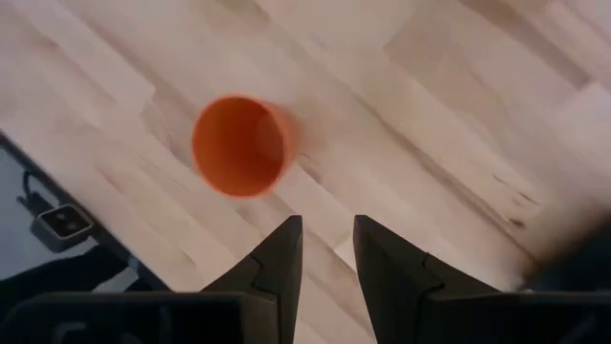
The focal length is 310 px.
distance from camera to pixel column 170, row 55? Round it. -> 0.34 meters
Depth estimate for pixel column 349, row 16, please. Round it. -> 0.29 meters
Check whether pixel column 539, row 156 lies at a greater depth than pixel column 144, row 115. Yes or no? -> no
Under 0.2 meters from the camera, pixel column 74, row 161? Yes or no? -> no
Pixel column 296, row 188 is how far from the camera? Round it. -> 0.34 meters
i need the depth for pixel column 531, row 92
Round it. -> 0.28 meters
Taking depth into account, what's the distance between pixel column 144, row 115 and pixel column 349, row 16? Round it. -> 0.25 meters
